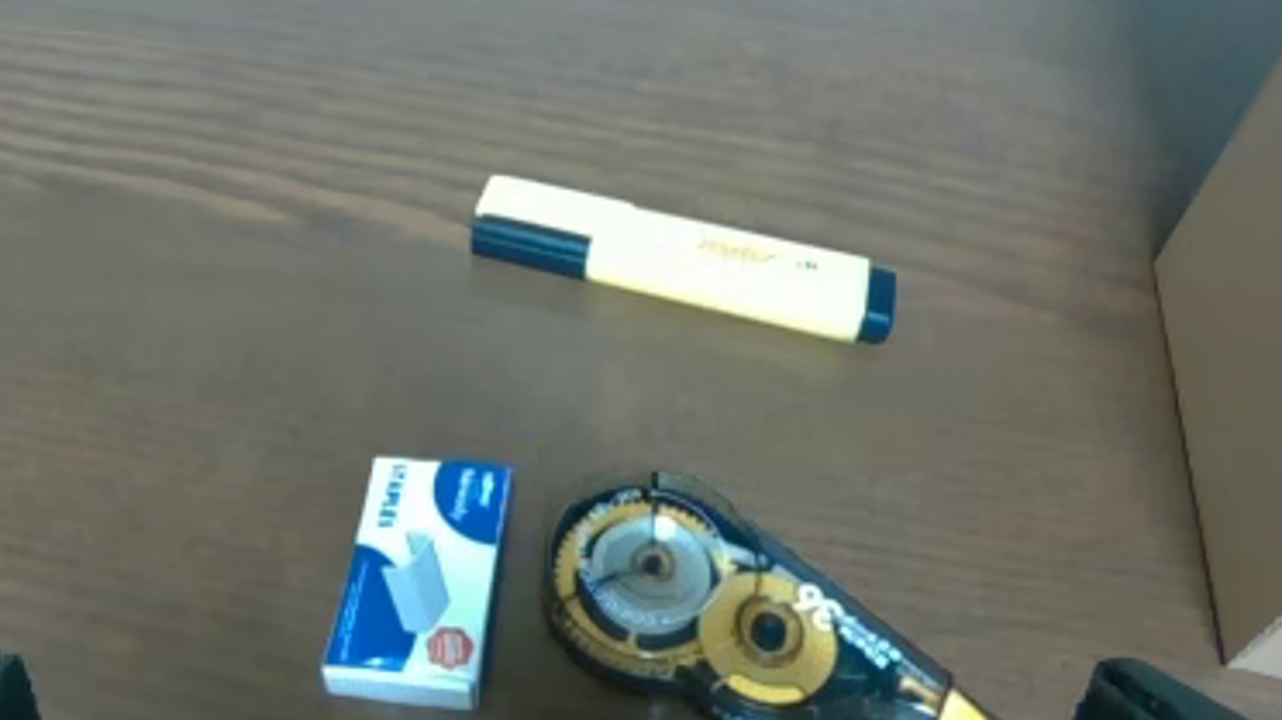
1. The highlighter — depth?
Estimated at 30.8 cm.
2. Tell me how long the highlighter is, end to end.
I'd put the highlighter at 11.6 cm.
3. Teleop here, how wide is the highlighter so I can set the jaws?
Best guess: 2.3 cm.
